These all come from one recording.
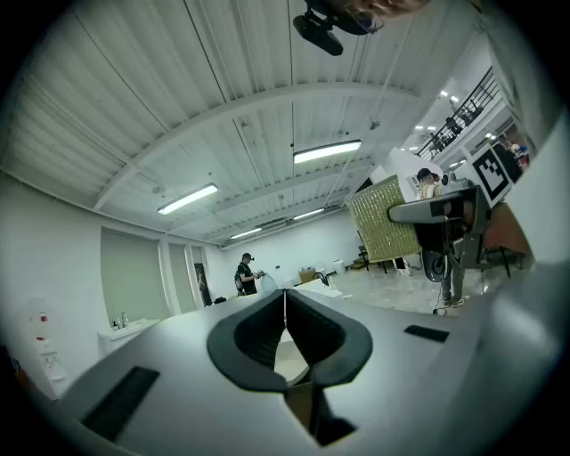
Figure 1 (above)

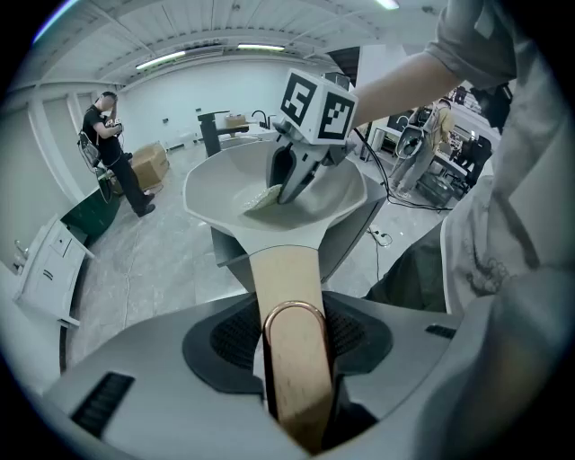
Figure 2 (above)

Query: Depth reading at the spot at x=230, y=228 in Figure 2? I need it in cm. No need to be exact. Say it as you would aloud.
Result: twelve centimetres
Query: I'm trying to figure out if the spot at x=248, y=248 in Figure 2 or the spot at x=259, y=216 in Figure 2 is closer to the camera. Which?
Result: the spot at x=248, y=248 in Figure 2
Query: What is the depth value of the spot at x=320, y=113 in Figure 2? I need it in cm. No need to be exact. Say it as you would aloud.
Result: eleven centimetres
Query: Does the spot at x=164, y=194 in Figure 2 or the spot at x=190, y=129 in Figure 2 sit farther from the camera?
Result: the spot at x=190, y=129 in Figure 2
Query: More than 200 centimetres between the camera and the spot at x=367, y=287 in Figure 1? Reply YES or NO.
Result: YES
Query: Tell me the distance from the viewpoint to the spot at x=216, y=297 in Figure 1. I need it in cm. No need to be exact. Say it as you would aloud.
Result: four hundred eleven centimetres
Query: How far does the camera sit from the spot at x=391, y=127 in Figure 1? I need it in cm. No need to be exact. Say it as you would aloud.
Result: one hundred ninety-three centimetres
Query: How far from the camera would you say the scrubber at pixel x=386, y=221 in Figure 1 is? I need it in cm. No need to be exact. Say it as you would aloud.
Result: eighteen centimetres
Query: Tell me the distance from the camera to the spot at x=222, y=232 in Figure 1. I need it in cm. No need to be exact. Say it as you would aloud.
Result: four hundred forty-two centimetres
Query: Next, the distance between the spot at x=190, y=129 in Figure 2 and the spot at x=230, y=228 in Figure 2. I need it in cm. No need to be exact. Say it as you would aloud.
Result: five hundred thirty-four centimetres
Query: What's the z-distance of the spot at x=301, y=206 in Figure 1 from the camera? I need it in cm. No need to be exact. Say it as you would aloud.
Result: four hundred fifty-one centimetres
